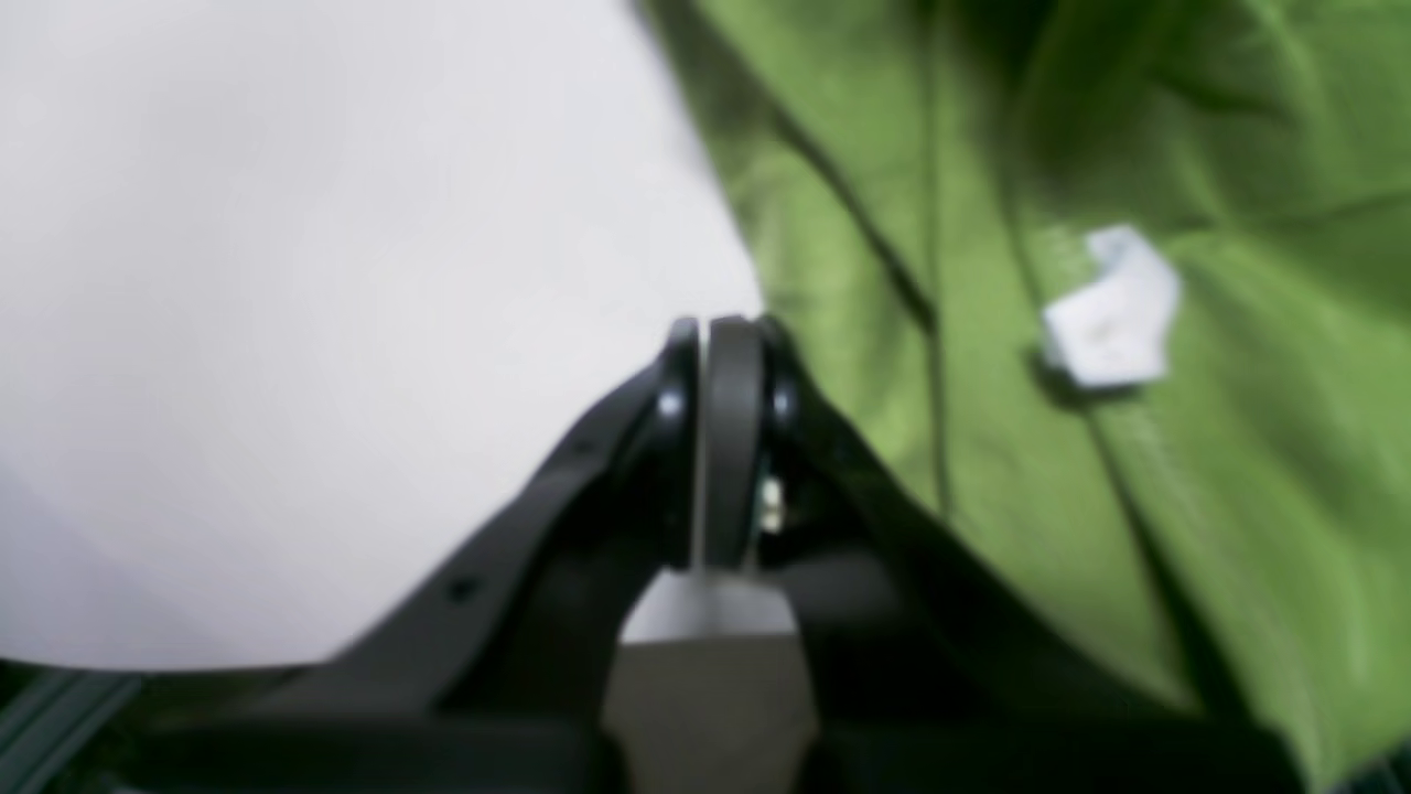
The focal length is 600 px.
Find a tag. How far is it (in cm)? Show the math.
Position in the image: (1109, 321)
Endpoints: (1097, 388), (1125, 225)
Size in pixels = sqrt((1125 - 1097)**2 + (388 - 225)**2) = 165 px
Real size ~ 3.1 cm
Depth = focal length * real size / size in pixels = 600 * 3.1 / 165 = 11.3 cm
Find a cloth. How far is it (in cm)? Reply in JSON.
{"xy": [938, 133], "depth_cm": 11.1}
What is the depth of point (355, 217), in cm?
12.1
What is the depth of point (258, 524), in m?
0.15
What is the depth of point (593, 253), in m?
0.12
